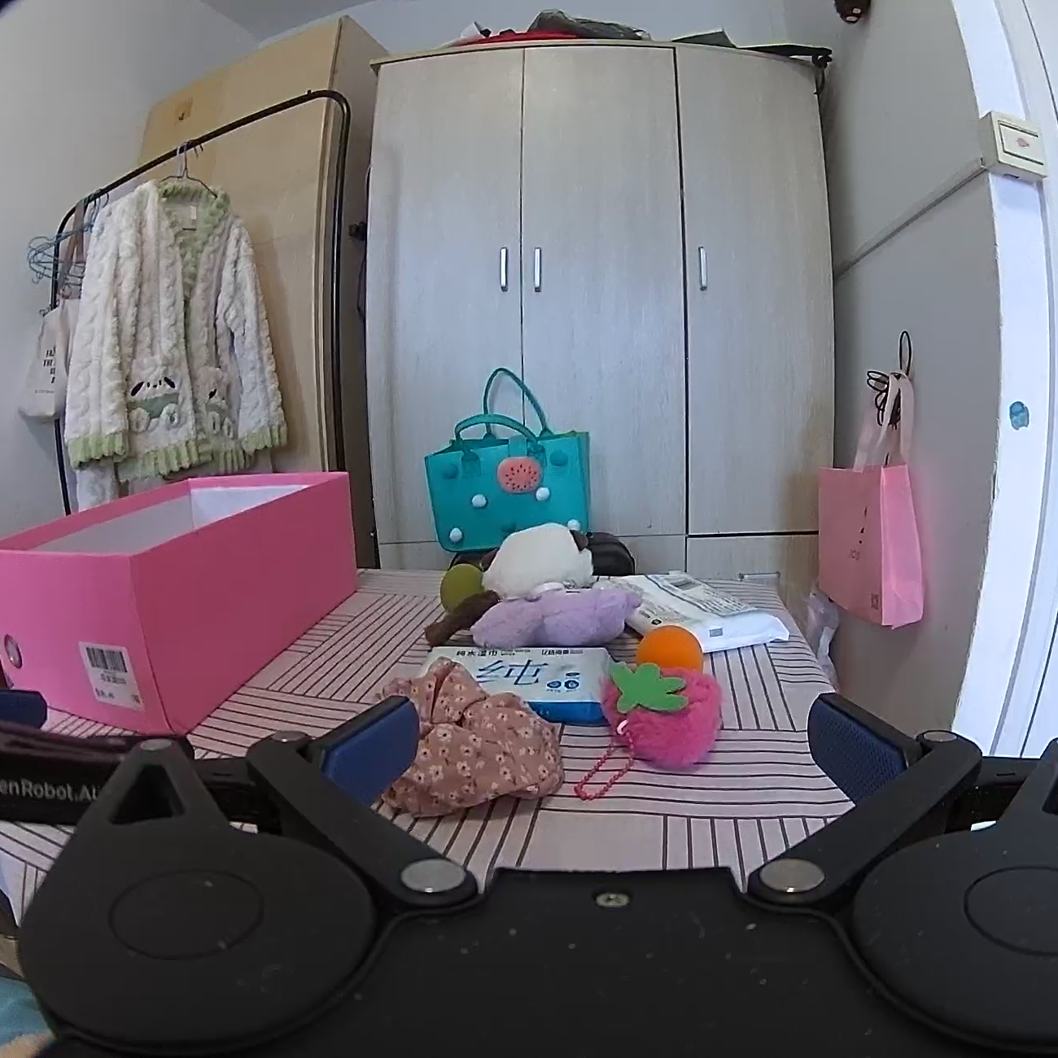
Should someone behind the camera, looking the same way, grab the pink paper bag at pixel 868,545 with their left or right hand if they want to reach across their body?
a. right b. left
-> b.
Would cropping away the right half of this picture keep the part of the pink paper bag at pixel 868,545 in view?
a. no b. yes
-> a.
Would a line sliding down from the top of the photo reach the white plush at pixel 538,557 before the floral scrunchie?
a. no b. yes
-> b.
Turning the image 90 degrees clockwise, in which half would the white packet at pixel 706,609 land, top or bottom?
a. top b. bottom
-> b.
Which way would a fan aimed from the floral scrunchie at the pink plush strawberry at pixel 668,717 push the air, right or left as seen by the camera?
a. right b. left
-> a.
